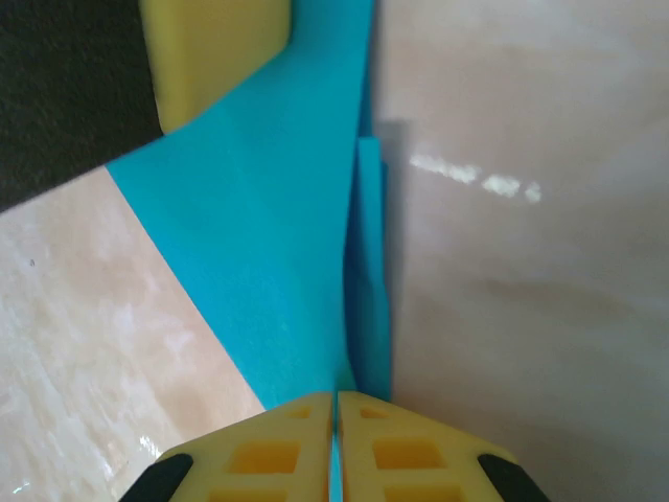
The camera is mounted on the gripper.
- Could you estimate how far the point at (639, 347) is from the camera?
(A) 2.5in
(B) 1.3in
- A
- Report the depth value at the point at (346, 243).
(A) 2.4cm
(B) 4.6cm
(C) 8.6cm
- C
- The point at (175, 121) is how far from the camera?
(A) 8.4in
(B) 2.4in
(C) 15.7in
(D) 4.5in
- B
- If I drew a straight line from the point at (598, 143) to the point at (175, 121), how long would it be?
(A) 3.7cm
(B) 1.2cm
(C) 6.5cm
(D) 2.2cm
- C
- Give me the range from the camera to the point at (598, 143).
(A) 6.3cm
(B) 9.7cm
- A
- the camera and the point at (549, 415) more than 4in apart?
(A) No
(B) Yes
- A
